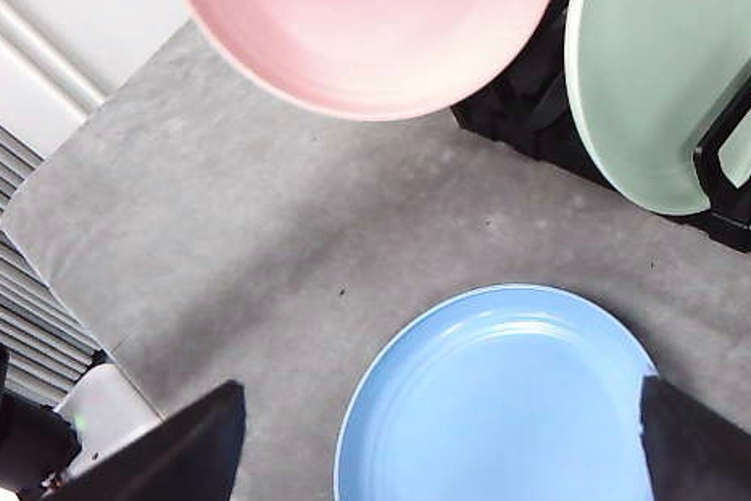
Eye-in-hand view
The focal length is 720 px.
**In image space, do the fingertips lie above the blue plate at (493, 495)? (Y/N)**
Y

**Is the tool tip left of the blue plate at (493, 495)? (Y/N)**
Y

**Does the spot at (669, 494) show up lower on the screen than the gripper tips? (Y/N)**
Y

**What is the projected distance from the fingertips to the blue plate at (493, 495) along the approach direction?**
0.224 m

